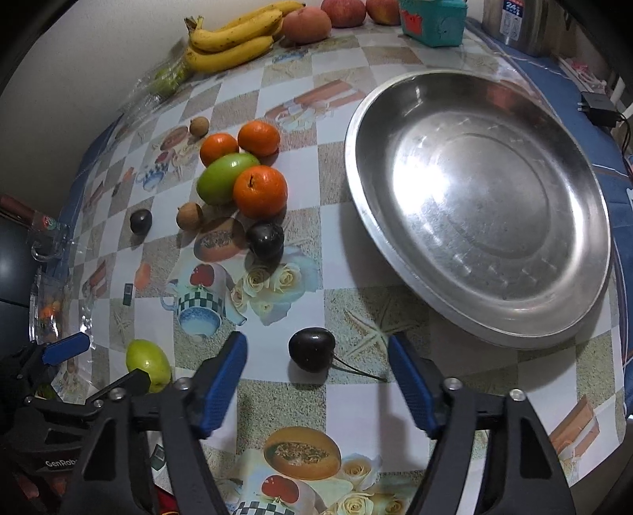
* **distant one of point (438, 419), point (283, 108):** point (283, 108)
* **distant one of point (256, 327), point (141, 271):** point (141, 271)
* **distant one of point (494, 321), point (502, 178):** point (502, 178)
* **distance from point (283, 108) to point (438, 419) (m):** 0.27
* **depth of point (267, 162) (m):** 0.20
* **point (494, 321) to point (141, 271) straight line (m):** 0.30
* **distance between point (502, 178) and point (267, 162) (m):** 0.20
